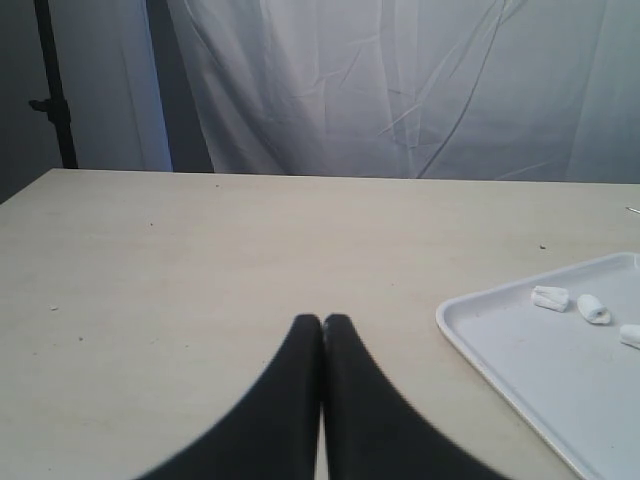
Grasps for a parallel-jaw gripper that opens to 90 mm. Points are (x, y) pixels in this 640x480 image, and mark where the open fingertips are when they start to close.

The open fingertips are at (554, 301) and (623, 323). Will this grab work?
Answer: No

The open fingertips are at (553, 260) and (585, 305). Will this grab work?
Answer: No

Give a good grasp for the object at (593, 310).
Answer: [[573, 287], [612, 341]]

